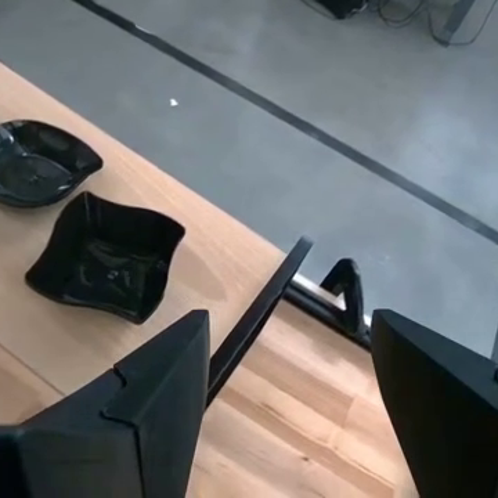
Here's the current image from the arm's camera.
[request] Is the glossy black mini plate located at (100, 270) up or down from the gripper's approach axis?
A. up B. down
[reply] B
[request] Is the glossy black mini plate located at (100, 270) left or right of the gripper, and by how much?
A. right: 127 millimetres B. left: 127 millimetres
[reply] B
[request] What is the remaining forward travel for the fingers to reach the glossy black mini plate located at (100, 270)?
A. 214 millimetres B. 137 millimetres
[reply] A
